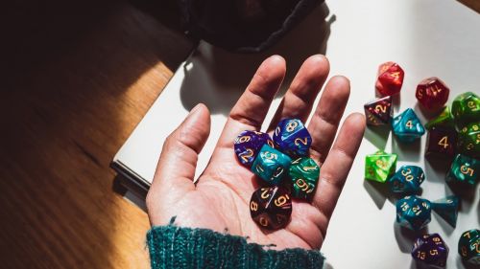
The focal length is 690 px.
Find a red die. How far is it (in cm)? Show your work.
Position in the image: (390, 78)
Endpoints: (386, 95), (393, 62)
Size in pixels = sqrt((393 - 386)^2 + (95 - 62)^2) = 34 px
True size ≈ 1.7 cm
Depth = focal length * true size / size in pixels = 690 * 1.7 / 34 = 34.5 cm
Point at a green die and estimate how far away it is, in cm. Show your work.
Position in the image: (303, 177)
Endpoints: (302, 198), (305, 157)
Size in pixels = sqrt((305 - 302)^2 + (198 - 157)^2) = 41 px
True size ≈ 1.9 cm
Depth = focal length * true size / size in pixels = 690 * 1.9 / 41 = 32.0 cm
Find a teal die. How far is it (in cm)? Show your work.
Position in the image: (271, 165)
Endpoints: (260, 149), (280, 180)
Size in pixels = sqrt((280 - 260)^2 + (180 - 149)^2) = 37 px
True size ≈ 1.7 cm
Depth = focal length * true size / size in pixels = 690 * 1.7 / 37 = 31.7 cm
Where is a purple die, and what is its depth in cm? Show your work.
Position in the image: (250, 145)
Endpoints: (237, 156), (265, 133)
Size in pixels = sqrt((265 - 237)^2 + (156 - 133)^2) = 36 px
True size ≈ 1.7 cm
Depth = focal length * true size / size in pixels = 690 * 1.7 / 36 = 32.6 cm
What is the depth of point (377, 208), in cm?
34.4
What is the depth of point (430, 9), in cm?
37.1
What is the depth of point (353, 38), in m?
0.368
